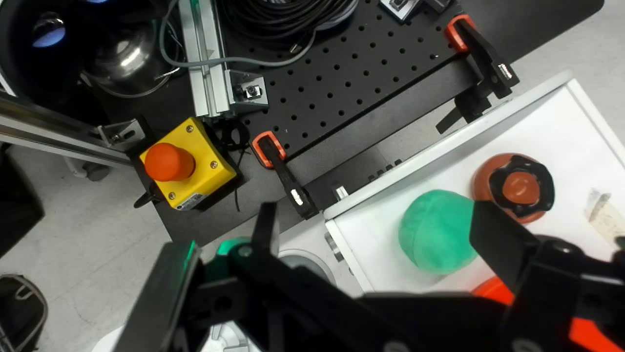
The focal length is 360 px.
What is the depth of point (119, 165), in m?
0.46
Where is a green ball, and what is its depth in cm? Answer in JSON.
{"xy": [434, 232], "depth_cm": 25.8}
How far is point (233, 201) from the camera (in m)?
0.44
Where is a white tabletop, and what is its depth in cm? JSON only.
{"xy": [572, 132], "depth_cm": 31.5}
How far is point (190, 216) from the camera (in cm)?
44.1
